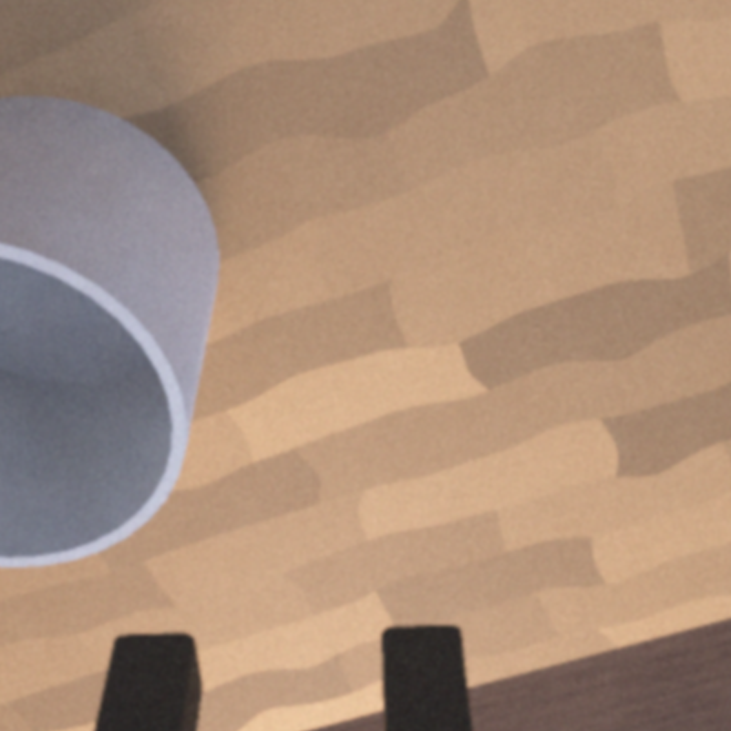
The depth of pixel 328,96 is 27 cm.
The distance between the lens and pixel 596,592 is 37 cm.
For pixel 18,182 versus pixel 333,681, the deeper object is pixel 333,681.
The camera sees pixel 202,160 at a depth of 28 cm.
